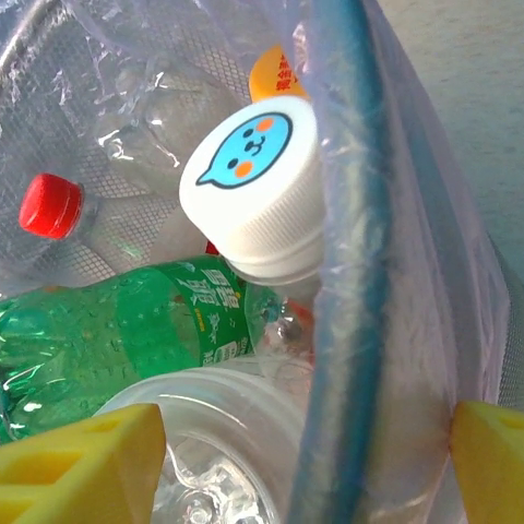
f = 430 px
> What is the separation between the fingertips and the green bottle at pixel 91,328 (mm)?
Approximately 93 mm.
